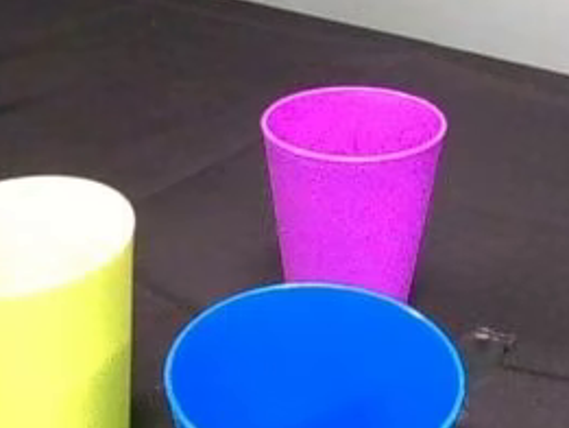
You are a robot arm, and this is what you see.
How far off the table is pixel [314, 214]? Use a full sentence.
Pixel [314, 214] is 2.3 inches above the table.

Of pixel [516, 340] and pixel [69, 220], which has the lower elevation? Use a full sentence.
The one that's lower is pixel [516, 340].

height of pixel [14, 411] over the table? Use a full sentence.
Measured up from the table, pixel [14, 411] is at 1.6 inches.

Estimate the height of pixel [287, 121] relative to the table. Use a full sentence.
Relative to the table, the height of pixel [287, 121] is 2.9 inches.

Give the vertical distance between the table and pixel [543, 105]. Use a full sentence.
Relative to the table, the height of pixel [543, 105] is 0.0 inches.

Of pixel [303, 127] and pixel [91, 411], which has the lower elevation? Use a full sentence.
Of pixel [303, 127] and pixel [91, 411], pixel [91, 411] is lower.

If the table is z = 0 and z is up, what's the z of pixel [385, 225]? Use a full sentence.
Relative to the table, the height of pixel [385, 225] is 2.2 inches.

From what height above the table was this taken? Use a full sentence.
The lens's height over the table is 8.0 inches.

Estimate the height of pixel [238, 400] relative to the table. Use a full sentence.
Measured up from the table, pixel [238, 400] is at 2.1 inches.

